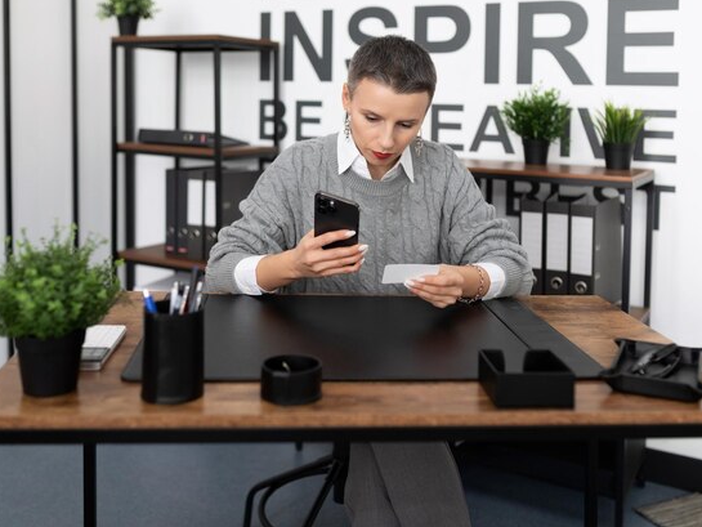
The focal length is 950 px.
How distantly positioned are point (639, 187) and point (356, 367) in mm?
1738

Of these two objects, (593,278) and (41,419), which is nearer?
(41,419)

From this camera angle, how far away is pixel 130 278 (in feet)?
13.0

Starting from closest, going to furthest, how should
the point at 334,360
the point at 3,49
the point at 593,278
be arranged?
the point at 334,360 < the point at 593,278 < the point at 3,49

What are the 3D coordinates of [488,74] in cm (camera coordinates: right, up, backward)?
(46, 63, -315)

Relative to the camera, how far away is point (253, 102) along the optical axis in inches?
144

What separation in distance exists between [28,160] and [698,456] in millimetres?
2571

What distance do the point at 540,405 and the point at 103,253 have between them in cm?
299

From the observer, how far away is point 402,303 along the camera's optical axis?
1860 millimetres

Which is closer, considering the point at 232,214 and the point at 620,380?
the point at 620,380

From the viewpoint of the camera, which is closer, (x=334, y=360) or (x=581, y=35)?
(x=334, y=360)

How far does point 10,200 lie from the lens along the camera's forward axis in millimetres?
3440

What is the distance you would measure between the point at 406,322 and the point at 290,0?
2.09 meters

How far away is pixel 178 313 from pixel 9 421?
26cm

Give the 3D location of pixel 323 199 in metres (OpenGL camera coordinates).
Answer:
(-0.05, 0.12, -1.70)

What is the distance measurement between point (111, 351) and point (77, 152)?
8.01 feet

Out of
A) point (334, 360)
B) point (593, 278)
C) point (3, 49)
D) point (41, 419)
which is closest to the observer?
point (41, 419)

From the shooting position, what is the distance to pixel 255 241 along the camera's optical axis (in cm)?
206

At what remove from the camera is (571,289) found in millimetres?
2819

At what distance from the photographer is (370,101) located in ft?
6.41

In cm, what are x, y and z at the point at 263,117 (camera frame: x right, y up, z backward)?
(-33, 56, -363)

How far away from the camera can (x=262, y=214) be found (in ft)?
6.94

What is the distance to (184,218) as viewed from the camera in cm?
349
